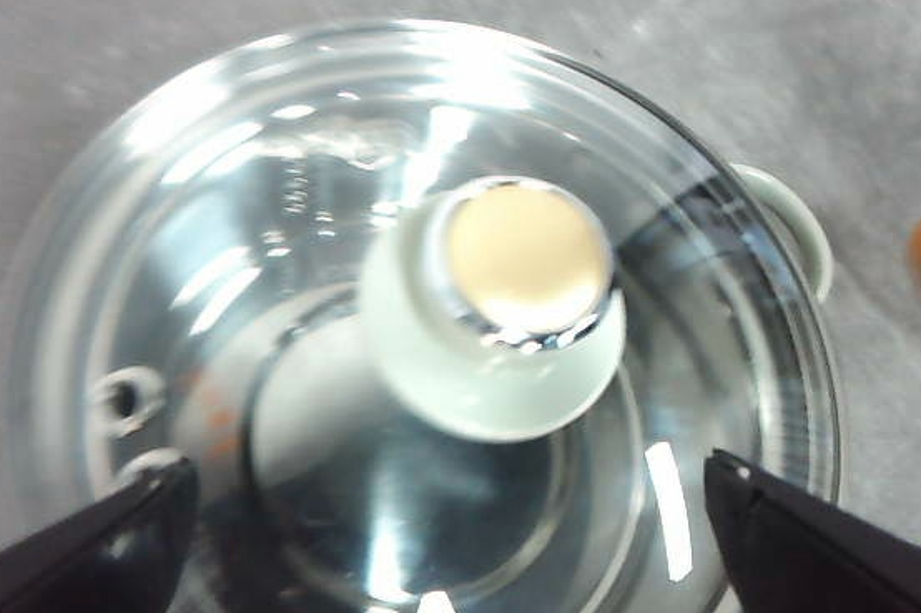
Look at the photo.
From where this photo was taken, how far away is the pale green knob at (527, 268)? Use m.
I'd estimate 0.171 meters.
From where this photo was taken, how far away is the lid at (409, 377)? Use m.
I'd estimate 0.180 meters.
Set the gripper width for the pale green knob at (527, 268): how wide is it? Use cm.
Something like 6.0 centimeters.
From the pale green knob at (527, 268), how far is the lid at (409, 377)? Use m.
They're about 0.038 meters apart.
